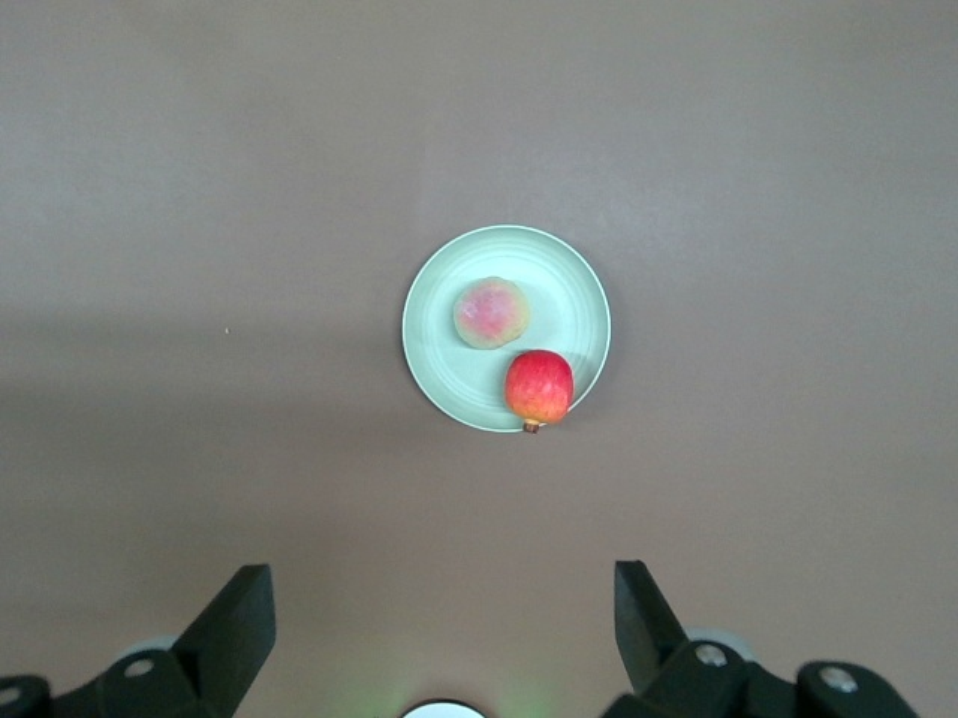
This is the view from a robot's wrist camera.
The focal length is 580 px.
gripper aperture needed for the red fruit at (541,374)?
Best guess: 6.8 cm.
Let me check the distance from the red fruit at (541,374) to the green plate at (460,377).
I'd say 10.6 cm.
